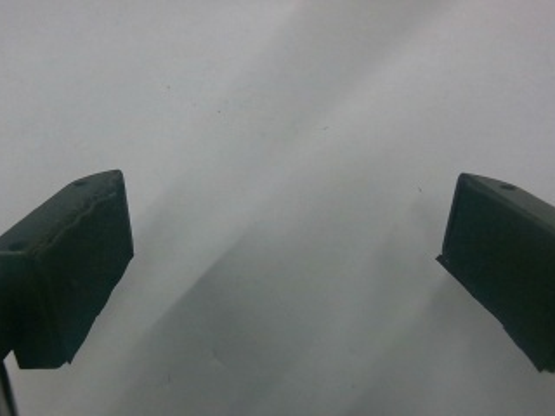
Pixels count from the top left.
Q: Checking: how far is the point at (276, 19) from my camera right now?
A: 16.4 centimeters
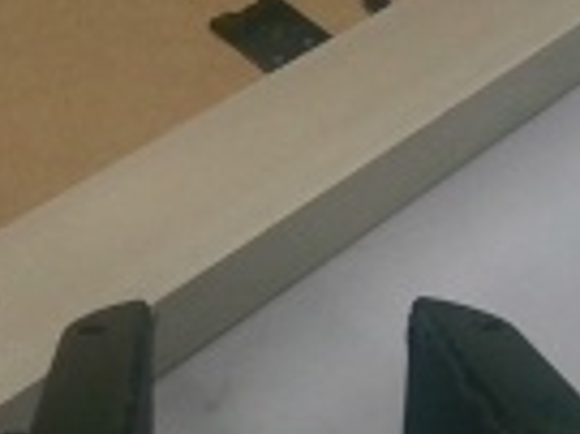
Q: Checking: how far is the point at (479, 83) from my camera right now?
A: 14.2 centimeters
